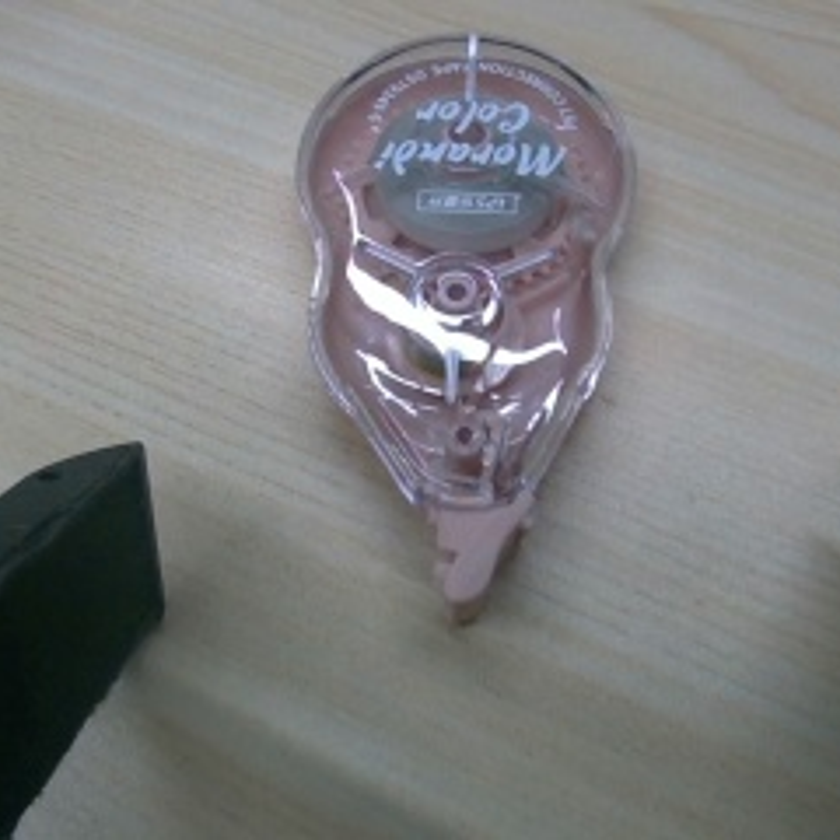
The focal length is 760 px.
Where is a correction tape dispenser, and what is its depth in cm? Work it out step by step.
Pixel: (467, 155)
Edge pixels: (312, 305), (607, 348)
Size in pixels = √((607 − 312)² + (348 − 305)²) = 298 px
Physical size ≈ 4.3 cm
Depth = focal length × physical size / size in pixels = 760 × 4.3 / 298 = 11.0 cm
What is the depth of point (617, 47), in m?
0.147
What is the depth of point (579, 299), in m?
0.110
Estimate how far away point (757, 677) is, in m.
0.095
